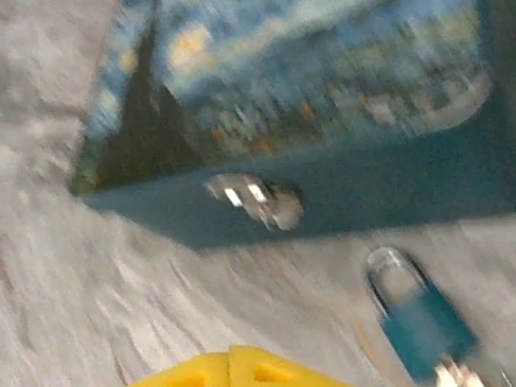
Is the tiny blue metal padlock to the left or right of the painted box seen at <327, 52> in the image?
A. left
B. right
B
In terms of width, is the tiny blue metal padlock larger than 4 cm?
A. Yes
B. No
B
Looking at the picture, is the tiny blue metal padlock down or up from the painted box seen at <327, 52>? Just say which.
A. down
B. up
A
